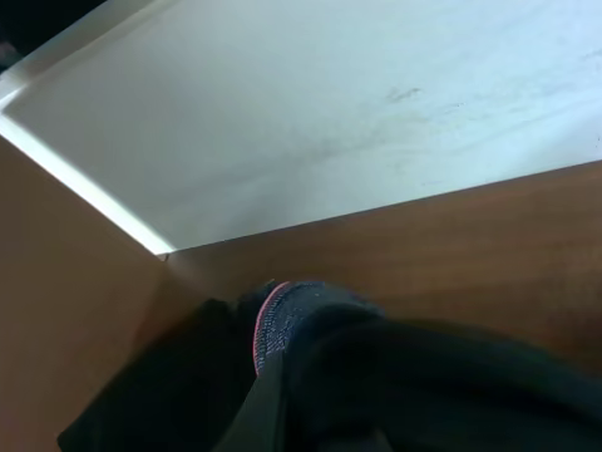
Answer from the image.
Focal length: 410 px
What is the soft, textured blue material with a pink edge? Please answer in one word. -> Fabric
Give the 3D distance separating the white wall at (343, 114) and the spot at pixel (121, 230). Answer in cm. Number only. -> 44.5
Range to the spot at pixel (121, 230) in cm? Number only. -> 70.6
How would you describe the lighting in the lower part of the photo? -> Dim and heavily shadowed
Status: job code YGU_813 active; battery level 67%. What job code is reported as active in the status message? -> The active job code is YGU_813.
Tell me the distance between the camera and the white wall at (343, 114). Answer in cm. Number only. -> 48.8
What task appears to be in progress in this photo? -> The task appears to involve handling a fabric item, although its exact purpose is unclear.
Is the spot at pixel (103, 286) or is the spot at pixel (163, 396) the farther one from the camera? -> spot at pixel (103, 286)
